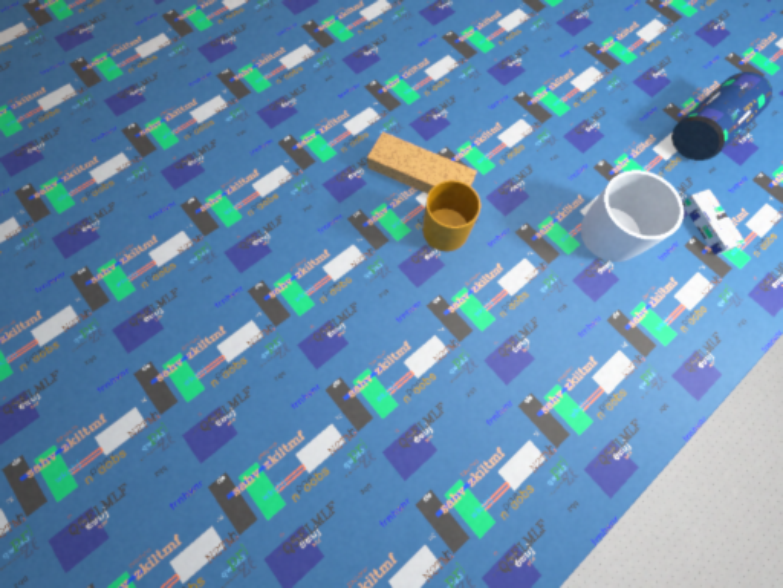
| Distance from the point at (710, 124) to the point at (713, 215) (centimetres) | 11.6 |
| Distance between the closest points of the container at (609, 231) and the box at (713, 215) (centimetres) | 7.0 |
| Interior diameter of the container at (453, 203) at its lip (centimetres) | 6.0 |
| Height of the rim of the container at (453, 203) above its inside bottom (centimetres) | 6.2 |
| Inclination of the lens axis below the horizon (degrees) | 71 |
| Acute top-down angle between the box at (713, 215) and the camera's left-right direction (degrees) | 70 |
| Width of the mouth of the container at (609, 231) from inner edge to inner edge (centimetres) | 8.4 |
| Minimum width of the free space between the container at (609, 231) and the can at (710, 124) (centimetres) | 12.6 |
